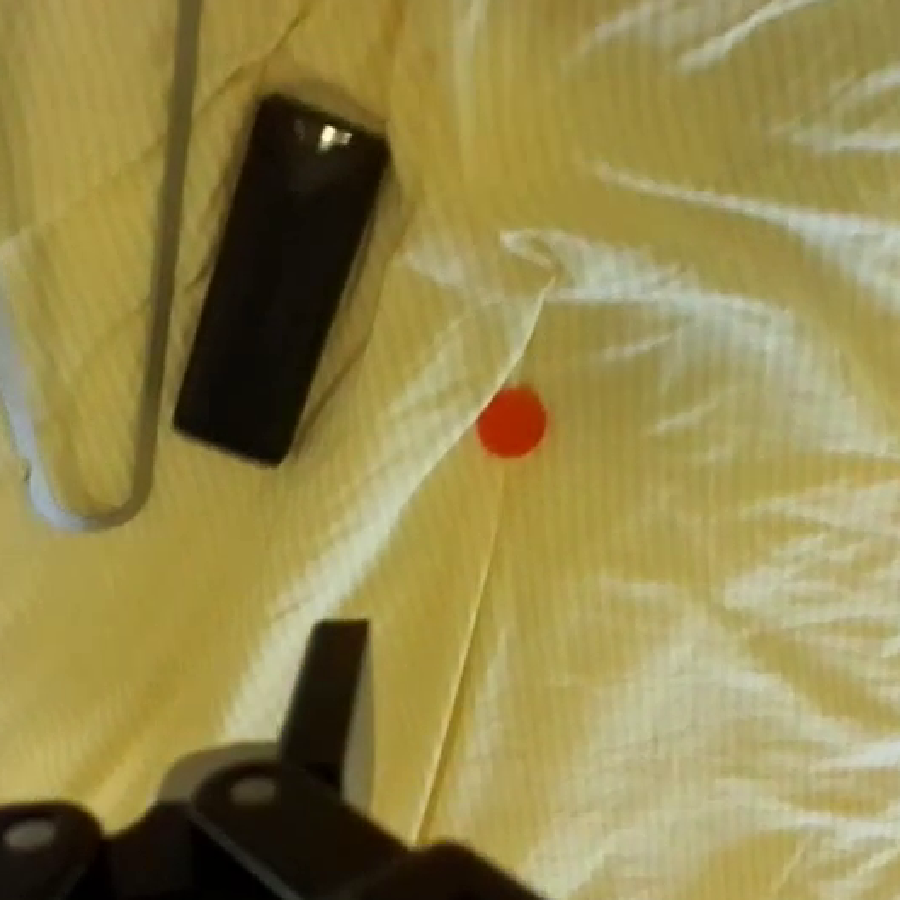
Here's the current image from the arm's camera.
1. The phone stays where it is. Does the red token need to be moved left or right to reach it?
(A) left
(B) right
(A) left
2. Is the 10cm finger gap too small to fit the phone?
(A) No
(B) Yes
(A) No
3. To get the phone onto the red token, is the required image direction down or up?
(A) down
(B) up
(A) down
